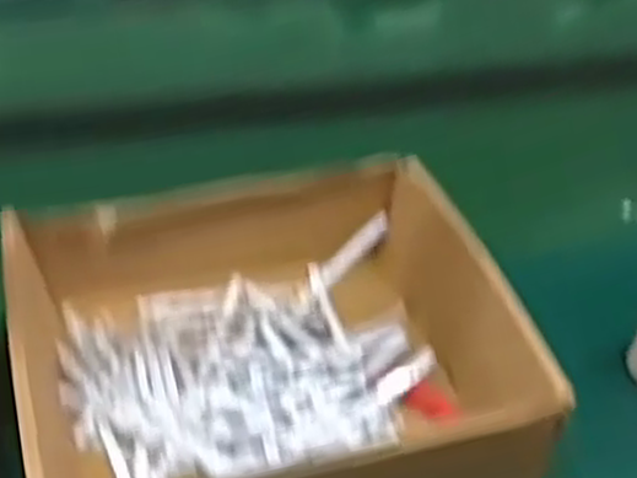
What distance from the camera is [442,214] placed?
1.588 ft

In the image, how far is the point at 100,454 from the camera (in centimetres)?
43.5

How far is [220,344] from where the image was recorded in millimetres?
488

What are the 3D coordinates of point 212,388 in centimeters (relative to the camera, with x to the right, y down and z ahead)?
(-5.1, 7.2, 46.9)

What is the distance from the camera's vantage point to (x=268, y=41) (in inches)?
36.69

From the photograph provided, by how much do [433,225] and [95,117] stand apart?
556mm

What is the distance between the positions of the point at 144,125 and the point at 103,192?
0.08 m

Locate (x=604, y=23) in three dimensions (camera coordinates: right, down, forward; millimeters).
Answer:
(284, -214, 1039)

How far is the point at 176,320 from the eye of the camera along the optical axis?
0.50 metres

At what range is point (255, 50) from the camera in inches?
36.92

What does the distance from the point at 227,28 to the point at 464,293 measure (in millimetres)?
532

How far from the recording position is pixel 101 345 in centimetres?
47.8

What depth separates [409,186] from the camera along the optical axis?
0.51 meters

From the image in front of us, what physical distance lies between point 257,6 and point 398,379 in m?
0.54

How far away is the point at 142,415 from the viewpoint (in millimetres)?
447

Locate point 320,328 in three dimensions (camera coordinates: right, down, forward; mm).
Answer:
(1, 46, 499)

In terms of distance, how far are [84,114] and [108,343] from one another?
523mm
